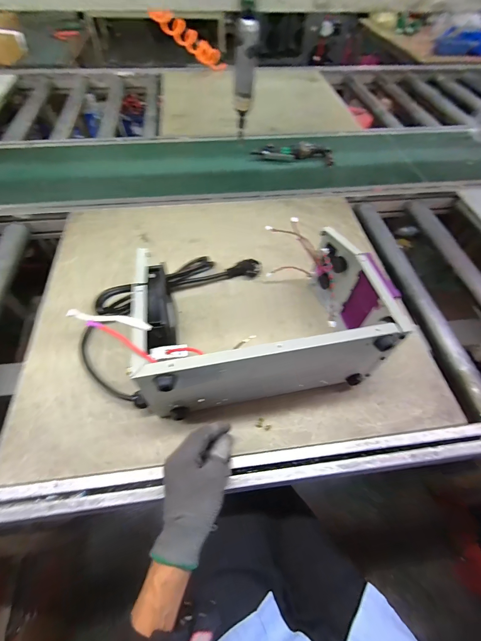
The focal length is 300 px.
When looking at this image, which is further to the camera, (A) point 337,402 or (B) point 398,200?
(B) point 398,200

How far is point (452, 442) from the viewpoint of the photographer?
458 millimetres

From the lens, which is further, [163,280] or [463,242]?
[463,242]

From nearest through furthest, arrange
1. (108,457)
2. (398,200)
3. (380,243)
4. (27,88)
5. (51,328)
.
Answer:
(108,457) → (51,328) → (380,243) → (398,200) → (27,88)

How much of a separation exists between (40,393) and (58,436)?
0.09 meters

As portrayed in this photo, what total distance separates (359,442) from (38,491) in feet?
1.49

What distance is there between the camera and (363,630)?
1.311 feet

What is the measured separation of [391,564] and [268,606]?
2.771ft

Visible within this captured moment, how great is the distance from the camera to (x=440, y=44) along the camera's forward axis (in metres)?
1.49

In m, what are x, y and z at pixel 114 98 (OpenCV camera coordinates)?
(-0.498, -0.876, 1.173)

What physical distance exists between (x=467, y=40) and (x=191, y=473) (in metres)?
2.20

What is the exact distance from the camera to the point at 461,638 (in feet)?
2.90

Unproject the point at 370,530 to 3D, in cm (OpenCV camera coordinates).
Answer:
(45.9, 74.4, 104.9)

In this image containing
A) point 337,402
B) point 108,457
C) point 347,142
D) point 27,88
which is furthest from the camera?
point 27,88

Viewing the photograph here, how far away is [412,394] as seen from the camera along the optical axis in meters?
0.49

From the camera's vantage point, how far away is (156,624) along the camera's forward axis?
0.28 metres

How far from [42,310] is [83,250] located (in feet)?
0.54

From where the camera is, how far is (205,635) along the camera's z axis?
0.32m

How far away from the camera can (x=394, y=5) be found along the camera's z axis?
529mm

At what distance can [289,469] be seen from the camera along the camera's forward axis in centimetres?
41.8

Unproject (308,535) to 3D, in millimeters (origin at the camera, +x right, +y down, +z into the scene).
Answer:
(112, 354, 489)

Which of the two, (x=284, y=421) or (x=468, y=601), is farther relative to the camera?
(x=468, y=601)

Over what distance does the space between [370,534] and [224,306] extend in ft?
3.40
